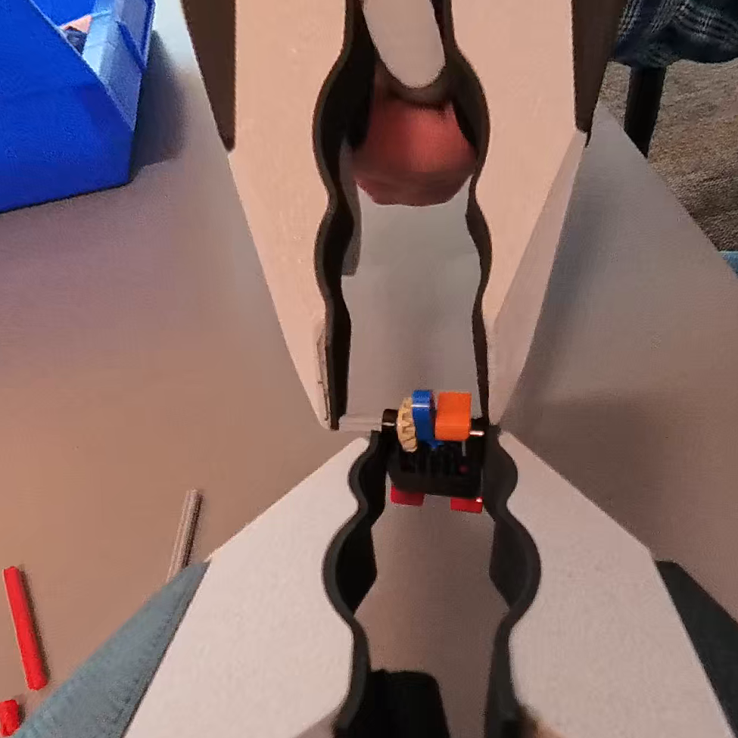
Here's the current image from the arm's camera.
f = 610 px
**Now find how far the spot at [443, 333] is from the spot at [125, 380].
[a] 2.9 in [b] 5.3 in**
[b]

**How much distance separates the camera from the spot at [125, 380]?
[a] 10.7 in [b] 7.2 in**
[a]

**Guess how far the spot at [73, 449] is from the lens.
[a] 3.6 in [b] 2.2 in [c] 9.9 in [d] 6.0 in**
[c]

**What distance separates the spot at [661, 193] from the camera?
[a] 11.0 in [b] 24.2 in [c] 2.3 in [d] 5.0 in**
[a]

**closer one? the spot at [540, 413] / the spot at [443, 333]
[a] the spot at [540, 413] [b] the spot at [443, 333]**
[a]

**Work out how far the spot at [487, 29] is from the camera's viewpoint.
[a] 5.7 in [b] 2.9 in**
[a]

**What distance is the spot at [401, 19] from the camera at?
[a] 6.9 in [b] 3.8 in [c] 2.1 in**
[a]

